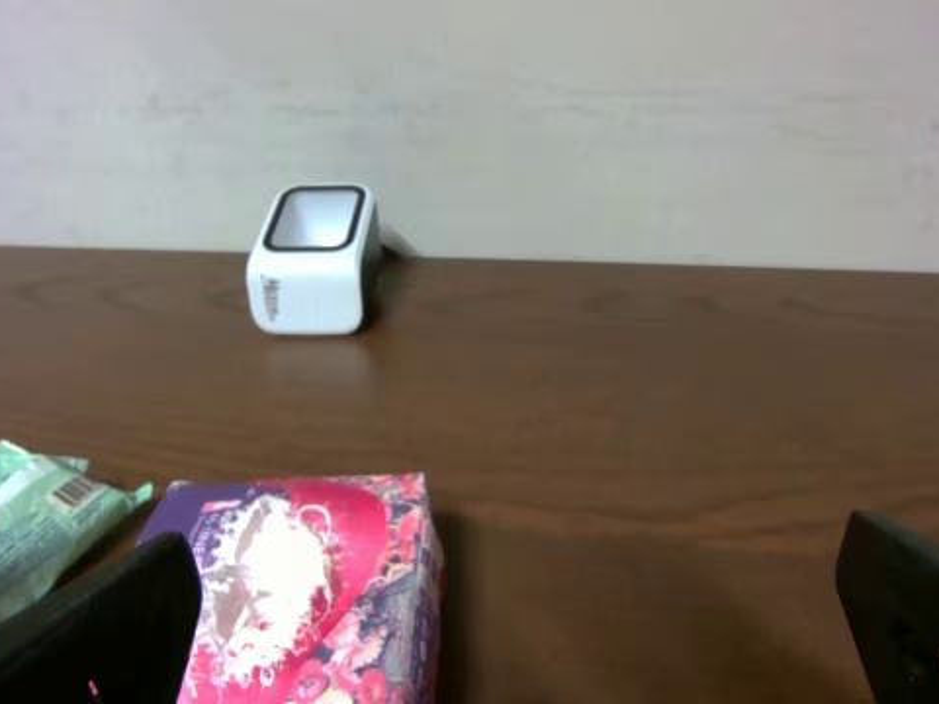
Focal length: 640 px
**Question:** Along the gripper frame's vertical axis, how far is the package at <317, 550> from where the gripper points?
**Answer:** Move 9.8cm down.

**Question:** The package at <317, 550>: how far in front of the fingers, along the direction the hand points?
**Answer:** I'd say 11.4cm.

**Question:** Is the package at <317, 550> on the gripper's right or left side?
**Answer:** My answer: left.

